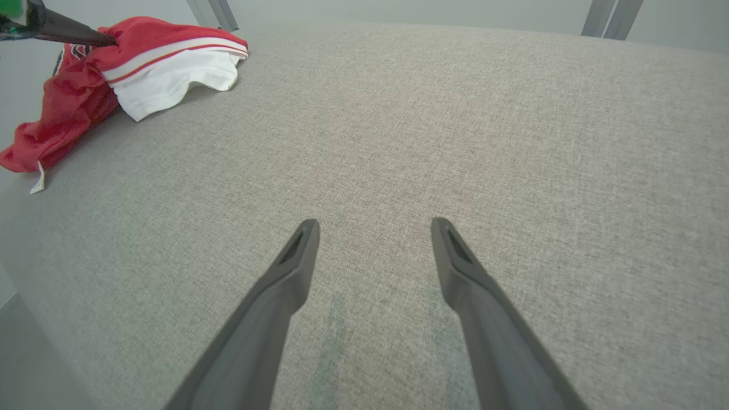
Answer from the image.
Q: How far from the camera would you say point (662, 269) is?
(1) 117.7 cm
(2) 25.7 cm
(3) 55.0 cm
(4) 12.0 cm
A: 4
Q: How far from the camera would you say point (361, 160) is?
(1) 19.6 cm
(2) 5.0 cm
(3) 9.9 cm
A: 1
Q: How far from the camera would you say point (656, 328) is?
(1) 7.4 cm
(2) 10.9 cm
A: 2
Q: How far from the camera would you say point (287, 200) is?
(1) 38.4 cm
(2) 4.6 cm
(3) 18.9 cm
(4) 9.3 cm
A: 3
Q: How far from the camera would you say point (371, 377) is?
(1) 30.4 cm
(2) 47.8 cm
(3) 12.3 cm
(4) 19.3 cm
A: 3
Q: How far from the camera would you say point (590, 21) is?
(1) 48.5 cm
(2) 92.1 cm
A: 1
